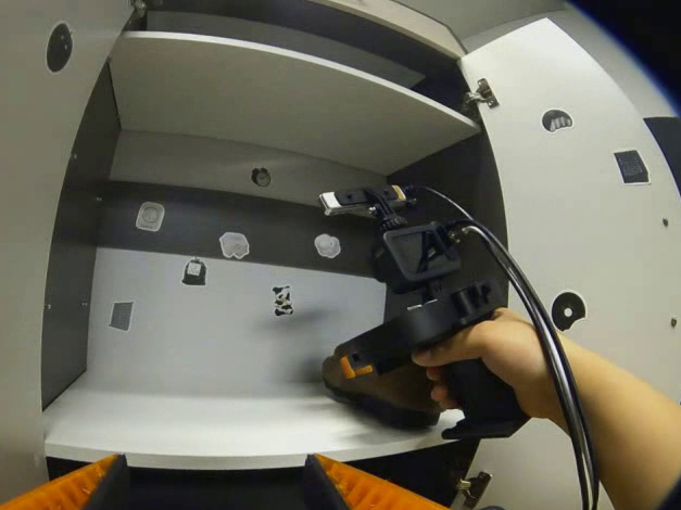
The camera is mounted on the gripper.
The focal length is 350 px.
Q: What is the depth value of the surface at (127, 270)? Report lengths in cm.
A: 40.6 centimeters.
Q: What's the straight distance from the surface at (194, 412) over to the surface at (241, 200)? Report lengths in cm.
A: 35.4 centimeters.
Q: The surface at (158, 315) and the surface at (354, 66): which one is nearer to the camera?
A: The surface at (158, 315).
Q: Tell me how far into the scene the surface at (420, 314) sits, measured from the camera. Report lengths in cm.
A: 25.3 centimeters.
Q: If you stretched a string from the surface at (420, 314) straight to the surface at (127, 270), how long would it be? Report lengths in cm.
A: 38.0 centimeters.
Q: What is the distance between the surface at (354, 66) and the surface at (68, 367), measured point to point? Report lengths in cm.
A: 66.8 centimeters.
